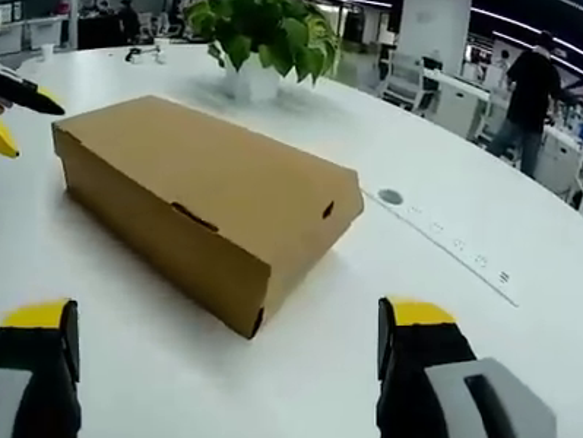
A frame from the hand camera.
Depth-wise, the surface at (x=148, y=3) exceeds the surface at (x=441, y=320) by 470.2cm.
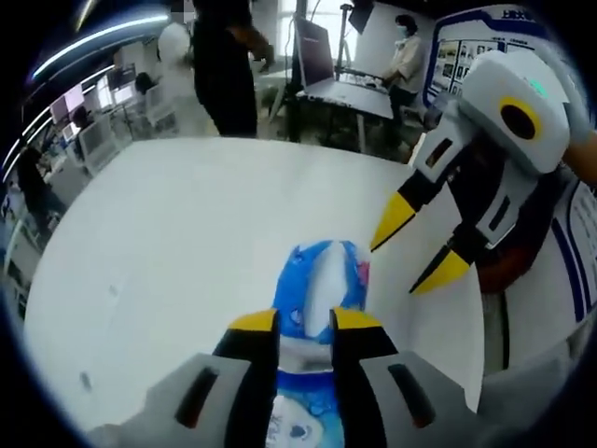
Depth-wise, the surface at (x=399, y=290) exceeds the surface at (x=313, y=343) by 8.2cm.
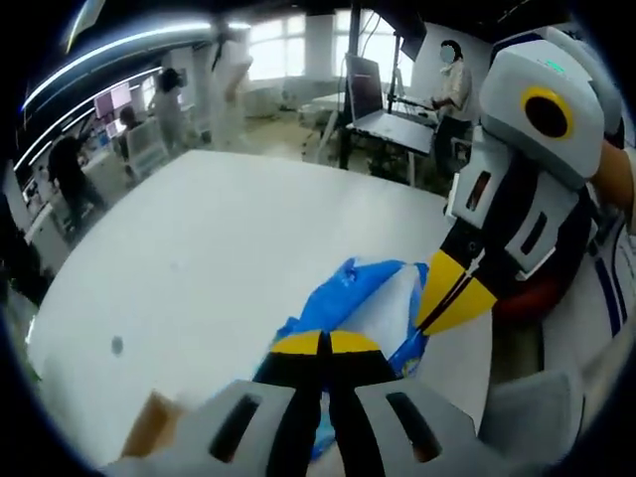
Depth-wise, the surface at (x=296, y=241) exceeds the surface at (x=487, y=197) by 30.4cm.
